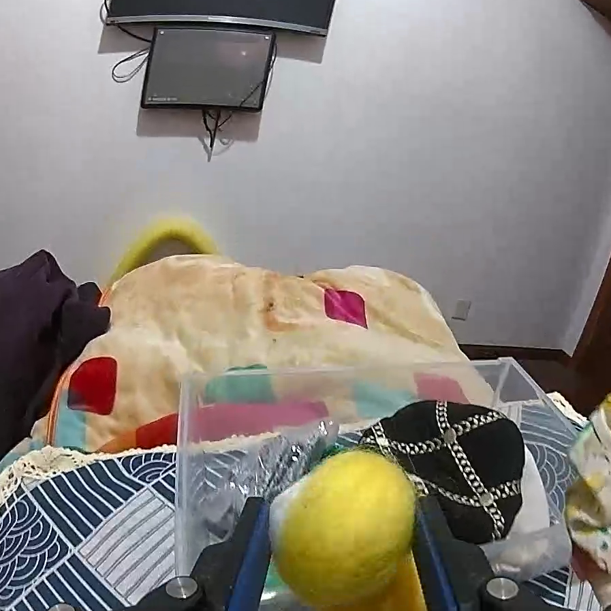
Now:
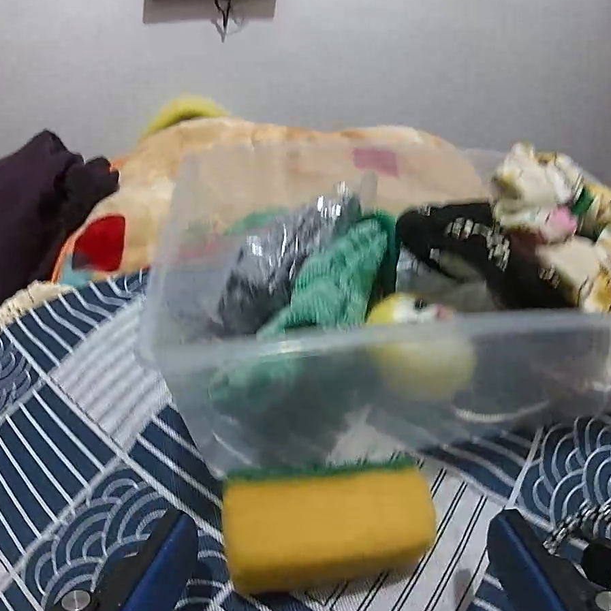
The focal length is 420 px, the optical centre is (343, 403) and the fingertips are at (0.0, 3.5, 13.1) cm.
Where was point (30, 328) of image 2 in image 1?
[51, 496]
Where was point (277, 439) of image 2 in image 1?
out of view
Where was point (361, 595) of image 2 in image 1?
out of view
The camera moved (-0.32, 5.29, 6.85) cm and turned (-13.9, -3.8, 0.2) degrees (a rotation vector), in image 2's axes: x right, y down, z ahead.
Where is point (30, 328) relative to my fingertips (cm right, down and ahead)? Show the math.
Match in image 1: (51, 496)
Lens distortion: too large to triangulate
Depth ≈ 20.2 cm
Right of the camera ≈ -19.3 cm
Down from the camera ≈ -4.6 cm
Offset = (right, down, depth) - fingertips = (-19.3, -4.6, 20.2) - (0.0, 3.5, 13.1) = (-19.3, -8.1, 7.1) cm
If I closed now, would that point be between the fingertips? no
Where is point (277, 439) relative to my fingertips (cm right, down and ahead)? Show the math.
Match in image 1: out of view, so can't triangulate
Depth ≈ 14.0 cm
Right of the camera = (x - centre x) · depth / focal length = (277 - 343) · 14.0 / 420 = -2.2 cm
Down from the camera = (y - centre y) · depth / focal length = (439 - 403) · 14.0 / 420 = 1.2 cm
Offset = (right, down, depth) - fingertips = (-2.2, 1.2, 14.0) - (0.0, 3.5, 13.1) = (-2.2, -2.3, 0.9) cm
If I closed now, would that point be between the fingertips? no
